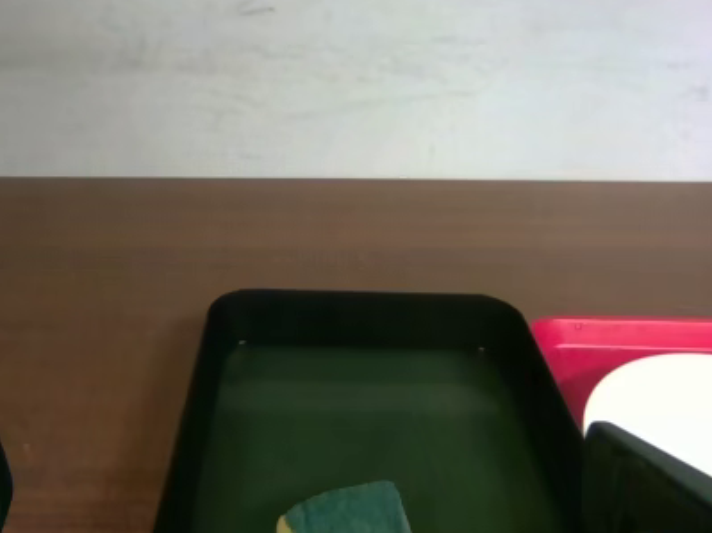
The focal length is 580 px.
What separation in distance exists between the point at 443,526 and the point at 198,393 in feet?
0.450

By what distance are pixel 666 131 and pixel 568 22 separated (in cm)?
16.7

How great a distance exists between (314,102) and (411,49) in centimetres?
10.7

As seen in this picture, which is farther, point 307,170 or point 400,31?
point 307,170

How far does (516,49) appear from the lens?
575mm

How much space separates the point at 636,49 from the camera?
1.925ft

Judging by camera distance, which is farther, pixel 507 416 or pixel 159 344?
pixel 159 344

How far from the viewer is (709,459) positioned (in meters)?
0.321

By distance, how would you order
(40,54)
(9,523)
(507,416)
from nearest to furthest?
(9,523), (507,416), (40,54)

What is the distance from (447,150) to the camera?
62.5 cm

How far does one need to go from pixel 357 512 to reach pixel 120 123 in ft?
1.582

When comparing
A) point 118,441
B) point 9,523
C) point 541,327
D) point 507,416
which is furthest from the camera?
point 541,327

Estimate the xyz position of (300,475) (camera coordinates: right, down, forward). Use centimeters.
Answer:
(-2.8, 10.4, 29.1)

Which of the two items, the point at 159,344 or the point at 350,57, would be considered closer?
the point at 159,344

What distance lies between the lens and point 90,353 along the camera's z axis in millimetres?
359

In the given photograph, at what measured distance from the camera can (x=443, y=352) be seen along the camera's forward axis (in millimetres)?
379

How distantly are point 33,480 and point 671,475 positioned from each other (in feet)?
0.960

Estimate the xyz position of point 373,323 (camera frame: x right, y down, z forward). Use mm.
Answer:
(10, 36, 372)

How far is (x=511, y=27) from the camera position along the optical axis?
1.853 ft

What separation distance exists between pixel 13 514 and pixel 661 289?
461mm

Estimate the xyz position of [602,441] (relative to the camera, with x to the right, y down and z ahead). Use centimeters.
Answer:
(3.7, 2.7, 9.3)

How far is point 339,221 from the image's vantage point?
542 millimetres

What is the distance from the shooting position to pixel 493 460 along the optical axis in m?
0.308
